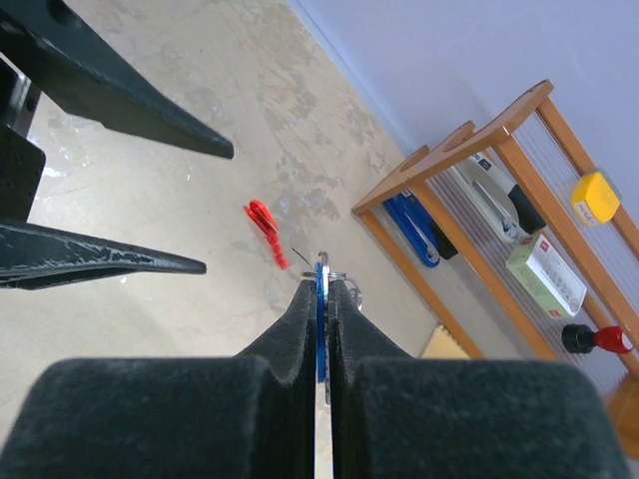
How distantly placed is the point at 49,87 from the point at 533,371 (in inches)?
7.14

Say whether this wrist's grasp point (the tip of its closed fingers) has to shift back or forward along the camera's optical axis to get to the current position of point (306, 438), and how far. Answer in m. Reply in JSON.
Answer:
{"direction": "back", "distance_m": 0.086}

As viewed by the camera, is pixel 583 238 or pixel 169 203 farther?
pixel 169 203

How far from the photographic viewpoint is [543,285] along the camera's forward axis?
1.681ft

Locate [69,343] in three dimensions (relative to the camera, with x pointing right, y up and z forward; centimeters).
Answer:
(-29.1, -11.2, 43.9)

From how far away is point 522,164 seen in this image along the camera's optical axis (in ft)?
1.212

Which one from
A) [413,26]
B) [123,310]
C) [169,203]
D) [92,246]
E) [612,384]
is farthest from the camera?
[612,384]

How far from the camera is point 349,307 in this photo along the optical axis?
4.36 inches

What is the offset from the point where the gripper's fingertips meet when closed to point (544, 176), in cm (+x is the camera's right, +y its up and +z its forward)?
(21.8, 8.4, 23.6)

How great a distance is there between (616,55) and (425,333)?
444 mm

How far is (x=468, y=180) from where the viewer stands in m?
0.514

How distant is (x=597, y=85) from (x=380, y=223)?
12.97 inches

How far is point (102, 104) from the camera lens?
0.502ft

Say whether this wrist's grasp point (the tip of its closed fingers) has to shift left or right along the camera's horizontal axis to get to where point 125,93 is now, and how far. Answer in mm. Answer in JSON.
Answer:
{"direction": "left", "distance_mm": 73}

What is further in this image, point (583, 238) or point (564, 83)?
point (564, 83)

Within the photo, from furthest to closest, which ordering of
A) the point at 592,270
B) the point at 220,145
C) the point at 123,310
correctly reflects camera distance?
the point at 123,310, the point at 592,270, the point at 220,145

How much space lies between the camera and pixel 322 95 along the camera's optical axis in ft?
2.118

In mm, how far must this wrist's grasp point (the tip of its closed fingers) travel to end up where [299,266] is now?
425

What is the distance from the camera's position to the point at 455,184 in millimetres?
522

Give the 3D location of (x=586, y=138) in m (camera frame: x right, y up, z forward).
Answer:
(0.340, 0.139, 0.505)

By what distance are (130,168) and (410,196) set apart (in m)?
0.403

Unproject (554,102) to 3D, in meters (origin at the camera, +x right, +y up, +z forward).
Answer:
(0.297, 0.185, 0.504)

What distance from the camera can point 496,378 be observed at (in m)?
0.033

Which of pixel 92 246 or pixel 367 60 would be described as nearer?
pixel 92 246

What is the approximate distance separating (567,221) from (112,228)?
510mm

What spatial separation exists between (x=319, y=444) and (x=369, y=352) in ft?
0.087

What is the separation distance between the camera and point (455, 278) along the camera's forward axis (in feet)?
2.244
